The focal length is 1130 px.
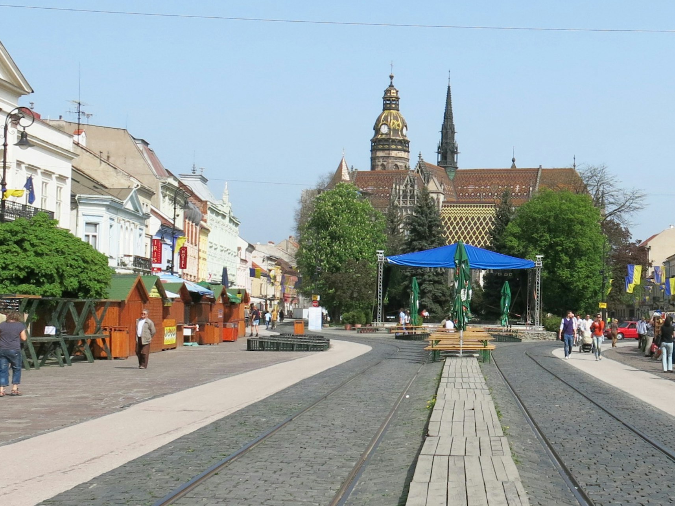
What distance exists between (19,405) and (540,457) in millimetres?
10585

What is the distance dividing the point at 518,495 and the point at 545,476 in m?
2.90

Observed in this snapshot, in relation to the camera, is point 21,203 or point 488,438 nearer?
point 488,438

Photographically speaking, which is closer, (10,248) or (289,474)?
(289,474)

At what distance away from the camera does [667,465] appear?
12527 mm

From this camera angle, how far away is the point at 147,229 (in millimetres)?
80992

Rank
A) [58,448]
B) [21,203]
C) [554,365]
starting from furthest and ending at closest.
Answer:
[21,203] > [554,365] > [58,448]

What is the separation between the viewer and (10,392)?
22513mm

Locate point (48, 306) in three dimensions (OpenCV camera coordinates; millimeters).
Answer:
(-7966, 1504, 33175)

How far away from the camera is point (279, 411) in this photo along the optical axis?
19.5 m

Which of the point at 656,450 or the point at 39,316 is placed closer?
the point at 656,450

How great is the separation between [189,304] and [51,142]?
1530 cm

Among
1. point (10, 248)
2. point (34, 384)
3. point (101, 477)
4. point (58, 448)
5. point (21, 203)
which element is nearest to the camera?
point (101, 477)

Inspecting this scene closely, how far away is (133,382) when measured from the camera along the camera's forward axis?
26931 mm

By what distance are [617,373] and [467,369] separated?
272 inches

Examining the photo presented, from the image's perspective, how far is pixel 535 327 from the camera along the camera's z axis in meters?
69.3

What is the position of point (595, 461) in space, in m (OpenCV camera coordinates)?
(3.04, 2.47, 13.07)

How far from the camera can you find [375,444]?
48.4 feet

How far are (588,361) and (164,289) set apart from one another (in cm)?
1731

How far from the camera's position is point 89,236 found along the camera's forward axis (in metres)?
70.2

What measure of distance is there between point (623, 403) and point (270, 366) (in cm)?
1523

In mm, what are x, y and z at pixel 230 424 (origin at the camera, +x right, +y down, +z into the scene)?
(-1567, 2562, 17294)

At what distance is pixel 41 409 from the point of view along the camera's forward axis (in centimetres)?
1974
